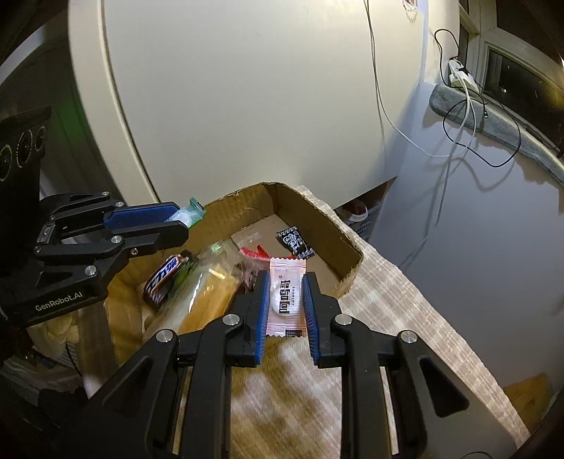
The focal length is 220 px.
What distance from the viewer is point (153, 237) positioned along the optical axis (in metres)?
0.116

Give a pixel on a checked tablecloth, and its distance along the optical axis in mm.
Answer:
[405, 304], 215 mm

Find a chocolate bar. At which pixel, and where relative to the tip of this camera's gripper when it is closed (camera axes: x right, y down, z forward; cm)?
[164, 281], offset (-12.6, 2.4, 6.8)

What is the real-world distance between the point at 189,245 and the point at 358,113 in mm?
374

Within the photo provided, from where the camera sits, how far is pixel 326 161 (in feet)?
1.325

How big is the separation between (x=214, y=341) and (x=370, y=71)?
443 millimetres

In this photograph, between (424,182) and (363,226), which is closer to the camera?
(424,182)

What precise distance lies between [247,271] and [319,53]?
0.309 meters

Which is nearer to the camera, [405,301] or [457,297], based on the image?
[405,301]

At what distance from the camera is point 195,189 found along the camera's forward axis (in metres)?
0.286

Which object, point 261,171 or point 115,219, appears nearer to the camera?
point 115,219

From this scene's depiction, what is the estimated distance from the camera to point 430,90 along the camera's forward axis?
37.5 centimetres

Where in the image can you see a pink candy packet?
[286, 297]

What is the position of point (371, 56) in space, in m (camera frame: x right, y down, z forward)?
(0.159, -0.302, 0.284)

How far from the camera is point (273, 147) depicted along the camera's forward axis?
31.8cm

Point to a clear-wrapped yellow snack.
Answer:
[212, 297]

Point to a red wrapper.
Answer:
(255,252)

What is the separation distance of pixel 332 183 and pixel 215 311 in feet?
1.222

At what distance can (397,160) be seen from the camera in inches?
21.72

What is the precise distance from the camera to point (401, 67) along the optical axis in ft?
1.089

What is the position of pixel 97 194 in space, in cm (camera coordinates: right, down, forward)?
(-15.4, -2.4, 13.0)

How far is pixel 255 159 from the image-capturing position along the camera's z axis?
315 millimetres

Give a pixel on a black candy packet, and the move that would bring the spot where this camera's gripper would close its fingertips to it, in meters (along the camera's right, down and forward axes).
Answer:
[295, 244], offset (0.014, -0.011, 0.141)
